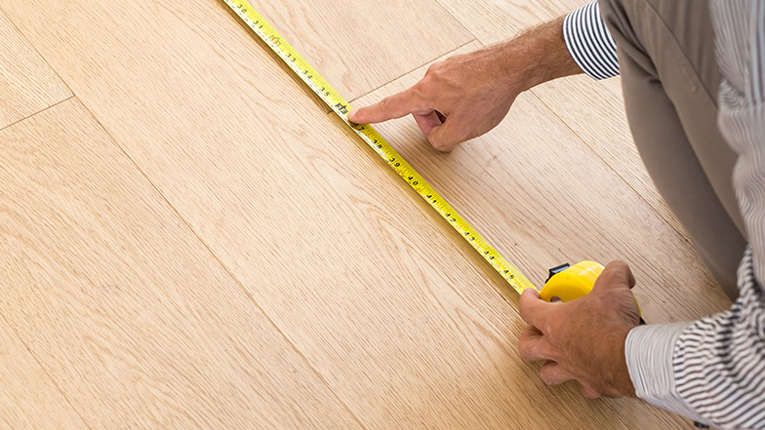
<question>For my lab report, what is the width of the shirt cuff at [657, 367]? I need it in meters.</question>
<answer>0.07 m.</answer>
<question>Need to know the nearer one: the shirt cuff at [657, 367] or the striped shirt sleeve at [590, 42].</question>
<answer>The shirt cuff.</answer>
